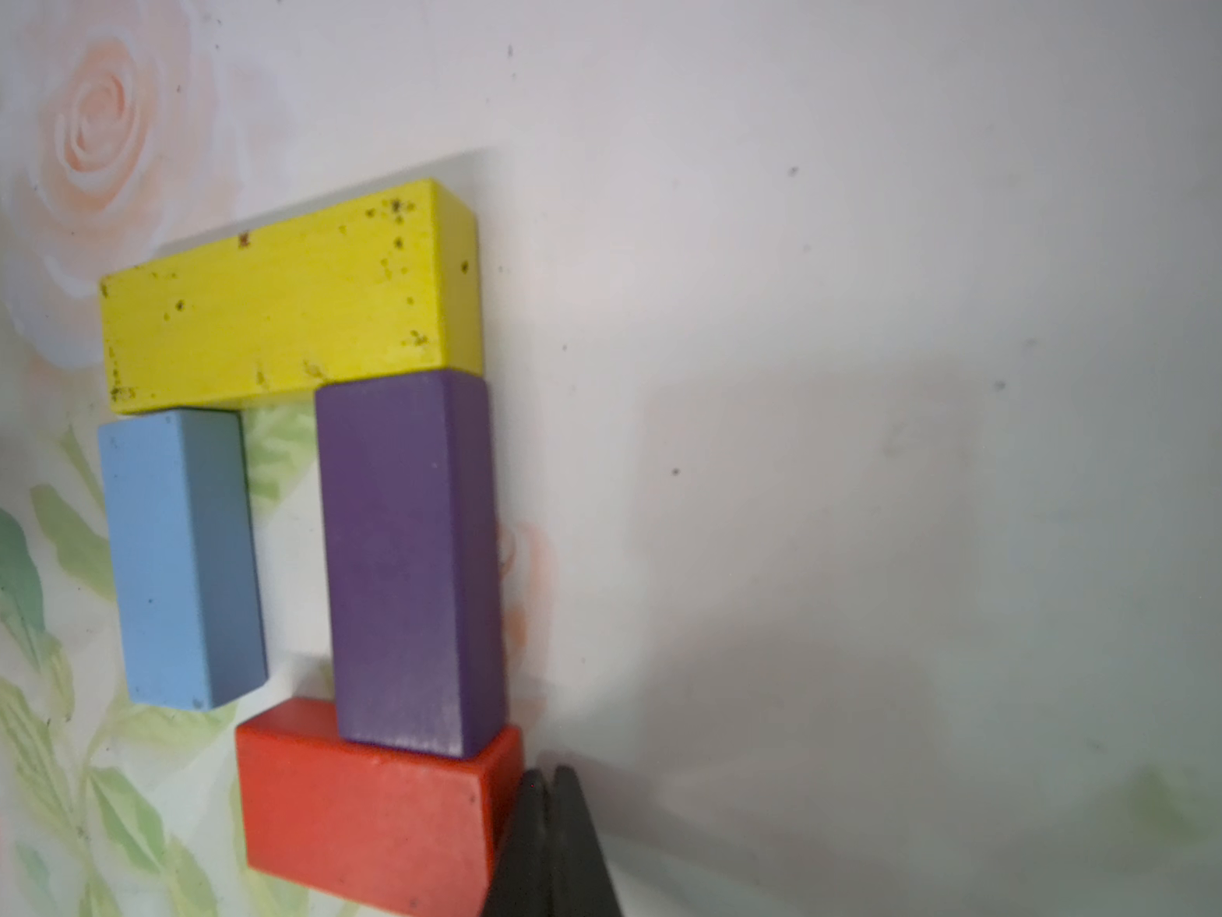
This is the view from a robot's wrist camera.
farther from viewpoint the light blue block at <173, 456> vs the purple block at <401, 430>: light blue block
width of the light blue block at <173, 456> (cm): 3.2
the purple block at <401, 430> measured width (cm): 3.2
